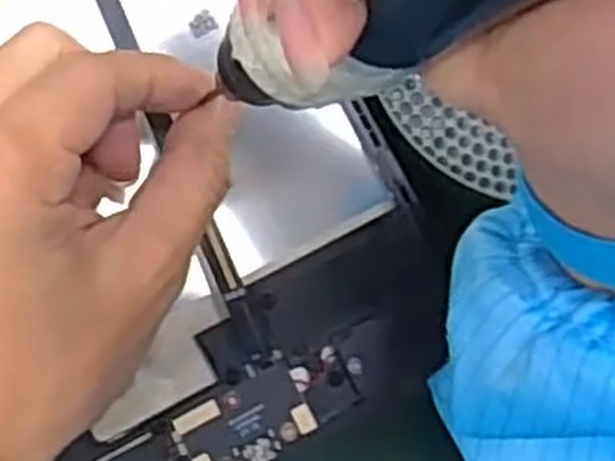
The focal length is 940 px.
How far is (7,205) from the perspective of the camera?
188mm

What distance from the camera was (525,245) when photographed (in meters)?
0.24

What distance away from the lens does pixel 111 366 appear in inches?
8.60

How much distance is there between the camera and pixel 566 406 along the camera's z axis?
223 mm

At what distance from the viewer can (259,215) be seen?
381 mm

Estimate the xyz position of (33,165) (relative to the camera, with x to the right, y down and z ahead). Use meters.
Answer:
(-0.058, -0.013, 0.190)

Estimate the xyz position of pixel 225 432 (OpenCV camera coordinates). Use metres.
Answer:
(-0.025, 0.056, 0.274)

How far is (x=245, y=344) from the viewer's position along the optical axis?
276mm

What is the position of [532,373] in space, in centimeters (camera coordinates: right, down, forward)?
(4.6, 3.0, 22.7)

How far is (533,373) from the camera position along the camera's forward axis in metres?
0.23

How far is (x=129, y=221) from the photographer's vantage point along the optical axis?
22.2cm

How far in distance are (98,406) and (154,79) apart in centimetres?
7.9

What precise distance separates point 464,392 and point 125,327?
8.2 centimetres

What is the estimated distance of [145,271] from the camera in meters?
0.22
